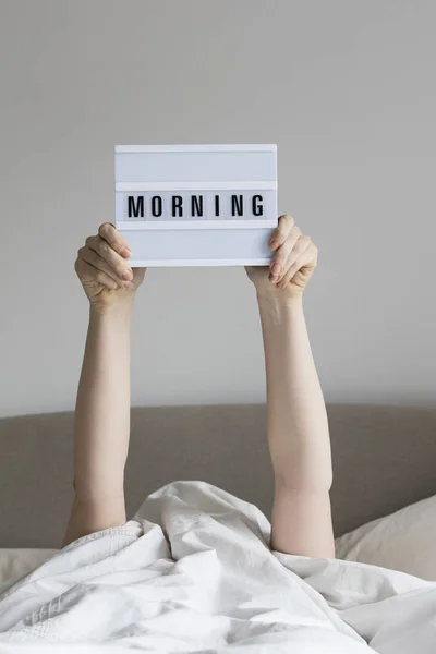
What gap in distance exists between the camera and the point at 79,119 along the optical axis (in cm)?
216

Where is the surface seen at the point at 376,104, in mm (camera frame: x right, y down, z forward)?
(392, -552, 2121)

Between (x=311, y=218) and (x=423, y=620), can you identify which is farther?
(x=311, y=218)

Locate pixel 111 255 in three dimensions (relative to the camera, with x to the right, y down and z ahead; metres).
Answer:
(-0.16, -0.11, 1.31)

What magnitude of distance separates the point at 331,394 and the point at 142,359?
49cm

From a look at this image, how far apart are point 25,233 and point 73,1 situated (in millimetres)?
587

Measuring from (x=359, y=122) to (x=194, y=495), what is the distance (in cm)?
109

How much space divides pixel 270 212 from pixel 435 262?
36.5 inches

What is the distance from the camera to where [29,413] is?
2203mm

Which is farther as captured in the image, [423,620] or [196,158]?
[196,158]

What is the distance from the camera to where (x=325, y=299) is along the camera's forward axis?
2160 mm

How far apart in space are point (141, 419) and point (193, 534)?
2.53 ft

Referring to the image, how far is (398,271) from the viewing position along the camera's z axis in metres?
2.15

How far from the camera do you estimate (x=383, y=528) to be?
178 centimetres

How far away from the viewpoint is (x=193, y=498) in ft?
4.94

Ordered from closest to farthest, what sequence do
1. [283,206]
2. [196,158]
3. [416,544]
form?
[196,158] → [416,544] → [283,206]

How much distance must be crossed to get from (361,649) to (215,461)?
106cm

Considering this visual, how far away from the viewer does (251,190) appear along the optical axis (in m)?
1.34

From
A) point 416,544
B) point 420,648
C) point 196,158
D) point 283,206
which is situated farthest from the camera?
point 283,206

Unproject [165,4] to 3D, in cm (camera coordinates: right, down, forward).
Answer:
(-13, -80, 212)

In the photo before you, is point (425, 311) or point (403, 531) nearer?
point (403, 531)

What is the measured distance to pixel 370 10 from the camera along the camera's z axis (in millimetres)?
2109

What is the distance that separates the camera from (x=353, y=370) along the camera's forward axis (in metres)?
2.18
